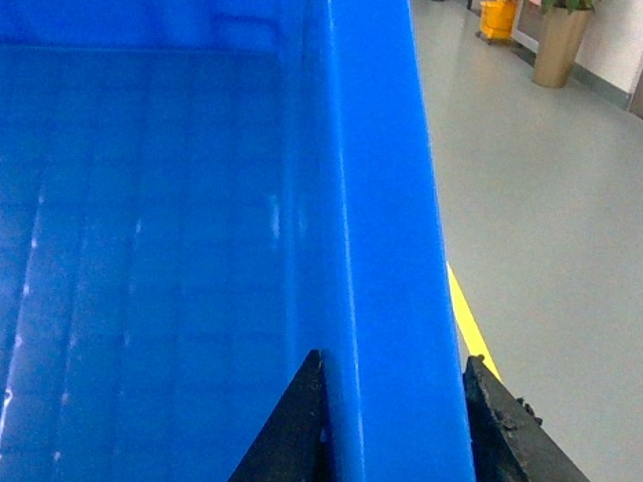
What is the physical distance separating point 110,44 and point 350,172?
23.7 cm

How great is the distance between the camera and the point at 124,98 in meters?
0.265

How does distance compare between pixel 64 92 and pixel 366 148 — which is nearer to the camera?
pixel 366 148

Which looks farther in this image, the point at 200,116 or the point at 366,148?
the point at 200,116

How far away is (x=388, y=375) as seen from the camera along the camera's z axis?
2.83 inches

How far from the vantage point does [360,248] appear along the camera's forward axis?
0.078m

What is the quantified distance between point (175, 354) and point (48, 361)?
0.160 ft

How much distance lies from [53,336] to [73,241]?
4.1 centimetres

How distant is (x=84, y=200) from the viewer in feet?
0.804

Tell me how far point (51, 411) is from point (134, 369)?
0.032 meters

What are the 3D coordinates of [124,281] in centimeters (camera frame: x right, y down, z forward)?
(-8.1, 1.7, 23.2)

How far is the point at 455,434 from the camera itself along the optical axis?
68mm

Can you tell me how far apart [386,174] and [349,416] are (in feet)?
0.114

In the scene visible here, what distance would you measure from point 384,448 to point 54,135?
0.241 m

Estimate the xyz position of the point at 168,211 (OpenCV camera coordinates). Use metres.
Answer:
(-0.067, -0.013, 0.244)

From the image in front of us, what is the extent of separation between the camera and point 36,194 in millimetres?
245

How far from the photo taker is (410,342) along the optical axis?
7.4 centimetres

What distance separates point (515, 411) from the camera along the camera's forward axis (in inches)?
2.97

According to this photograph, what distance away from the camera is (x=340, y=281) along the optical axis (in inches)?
3.10

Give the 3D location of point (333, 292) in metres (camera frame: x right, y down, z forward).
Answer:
(0.002, 0.008, 0.082)

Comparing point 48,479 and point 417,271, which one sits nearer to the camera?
point 417,271
